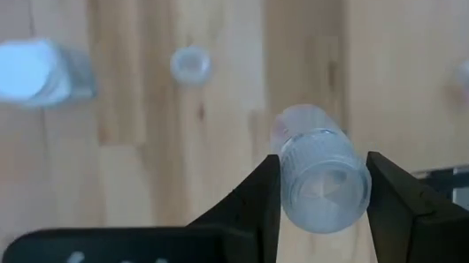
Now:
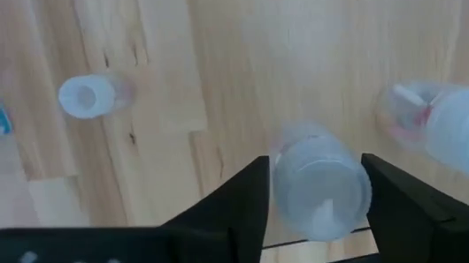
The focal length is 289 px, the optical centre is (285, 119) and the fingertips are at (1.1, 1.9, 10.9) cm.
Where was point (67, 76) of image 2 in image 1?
[152, 50]
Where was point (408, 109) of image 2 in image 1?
out of view
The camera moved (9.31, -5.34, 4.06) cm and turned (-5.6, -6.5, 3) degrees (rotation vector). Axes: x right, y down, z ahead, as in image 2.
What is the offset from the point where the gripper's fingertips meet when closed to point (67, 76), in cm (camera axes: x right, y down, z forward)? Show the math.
In image 1: (152, 50)
Lens distortion: small
Without the rotation = (152, 50) rotated by (5.6, 6.5, -3) degrees = (183, 29)
Disparity in x = 183 - 67 = 116 px
Pixels from centre = 183 - 285 = -102 px
Depth = (focal length · move right - pixels from centre · move ahead) / disparity = (289 · 9.31 - (-102) · 4.06) / 116 = (2690.59 - (-414.12)) / 116 = 3104.71 / 116 = 26.8 cm
Right of the camera ≈ -20.6 cm
Down from the camera ≈ -4.0 cm
From the fingertips = (right, down, depth) - fingertips = (-20.6, -4.0, 26.8) - (1.1, 1.9, 10.9) = (-21.7, -5.9, 15.9) cm
Between the fingers? no
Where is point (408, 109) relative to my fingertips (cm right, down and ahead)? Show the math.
In image 1: out of view, so can't triangulate
Depth by eye ≈ 13.6 cm
Right of the camera = (x - centre x) · depth / focal length = (408 - 285) · 13.6 / 289 = 5.8 cm
Down from the camera = (y - centre y) · depth / focal length = (109 - 119) · 13.6 / 289 = -0.5 cm
From the fingertips = (right, down, depth) - fingertips = (5.8, -0.5, 13.6) - (1.1, 1.9, 10.9) = (4.7, -2.4, 2.7) cm
Between the fingers? no
